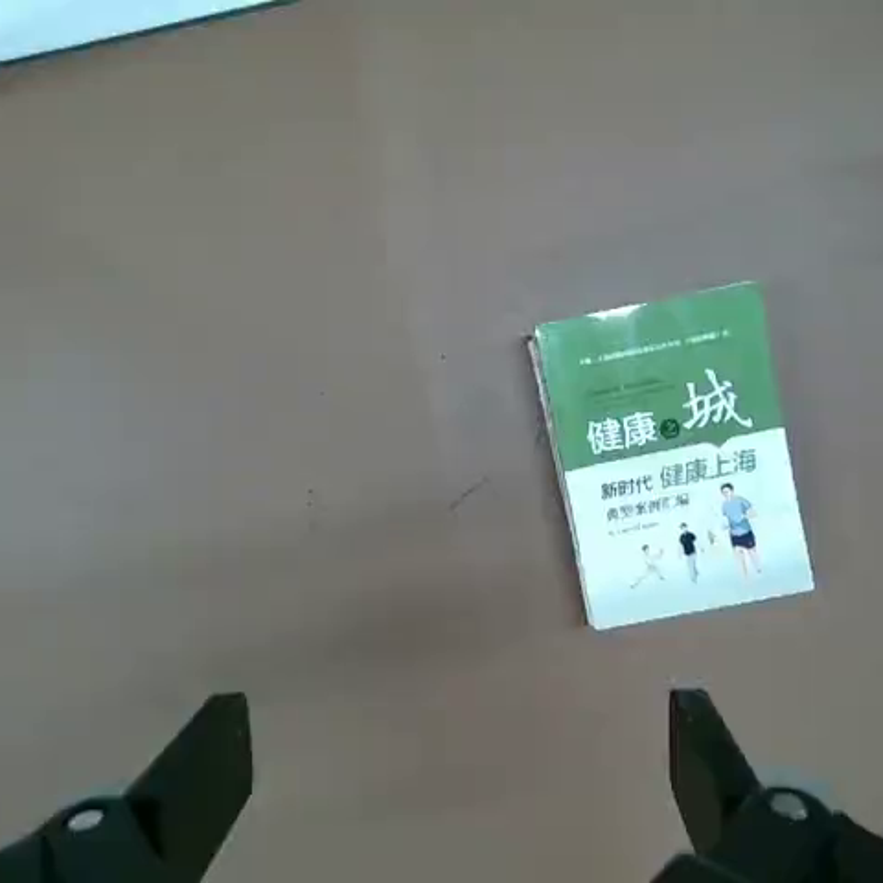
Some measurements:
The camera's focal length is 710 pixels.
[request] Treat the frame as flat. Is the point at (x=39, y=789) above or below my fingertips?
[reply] below
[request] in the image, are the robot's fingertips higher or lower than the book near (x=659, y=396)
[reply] lower
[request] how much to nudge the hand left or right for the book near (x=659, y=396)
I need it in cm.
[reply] right 12.4 centimetres
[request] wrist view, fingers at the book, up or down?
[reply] up
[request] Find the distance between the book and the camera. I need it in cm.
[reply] approximately 54.0 centimetres
